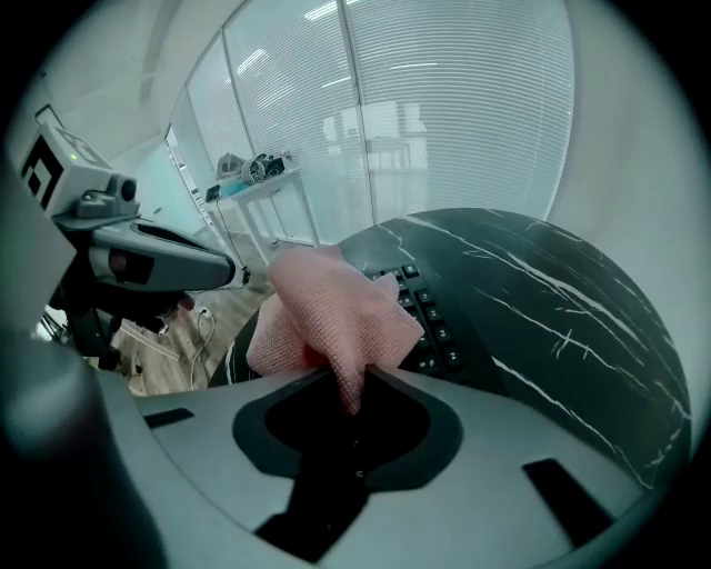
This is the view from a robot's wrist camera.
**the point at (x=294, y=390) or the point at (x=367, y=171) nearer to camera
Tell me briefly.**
Pretty sure it's the point at (x=294, y=390).

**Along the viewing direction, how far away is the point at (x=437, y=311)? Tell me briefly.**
Estimated at 13.1 cm.

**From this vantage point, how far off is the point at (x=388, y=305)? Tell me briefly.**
12.3 cm from the camera.

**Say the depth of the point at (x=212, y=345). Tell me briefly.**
Roughly 98.2 cm.

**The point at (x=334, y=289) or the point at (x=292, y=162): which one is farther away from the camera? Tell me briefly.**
That would be the point at (x=292, y=162).

